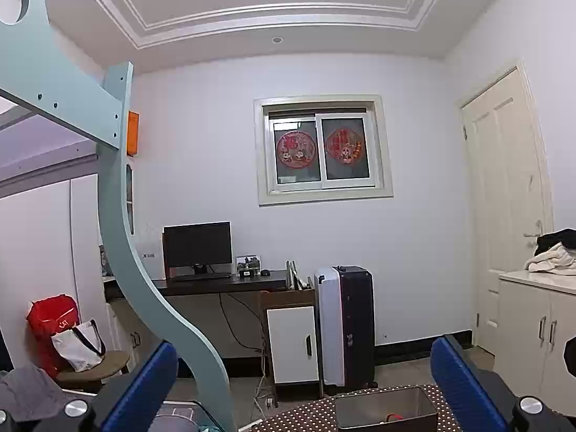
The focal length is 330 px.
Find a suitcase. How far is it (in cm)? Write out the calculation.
Location: (344, 289)
Edge pixels: (318, 331), (374, 327)
Size in pixels = √((374 - 318)² + (331 - 327)²) = 56 px
Real size ≈ 33.3 cm
Distance = focal length × real size / size in pixels = 330 × 33.3 / 56 = 196.2 cm
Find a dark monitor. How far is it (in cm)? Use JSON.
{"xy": [195, 246], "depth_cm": 219.2}
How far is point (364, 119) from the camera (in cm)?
242.2
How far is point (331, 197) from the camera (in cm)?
236.3
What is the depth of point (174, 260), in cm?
218.5
